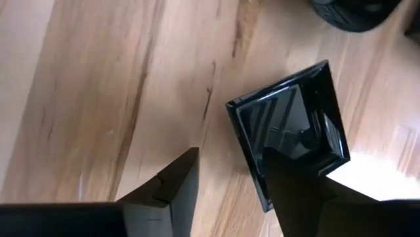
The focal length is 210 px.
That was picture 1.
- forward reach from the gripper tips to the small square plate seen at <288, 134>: 0.014 m
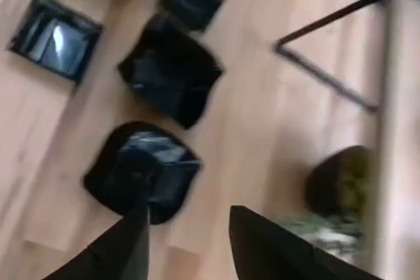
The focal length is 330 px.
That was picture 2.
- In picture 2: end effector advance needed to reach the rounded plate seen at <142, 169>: 0.162 m
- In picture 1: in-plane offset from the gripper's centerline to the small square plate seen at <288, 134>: right 0.032 m, then up 0.005 m
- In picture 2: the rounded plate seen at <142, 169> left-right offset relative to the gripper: left 0.028 m
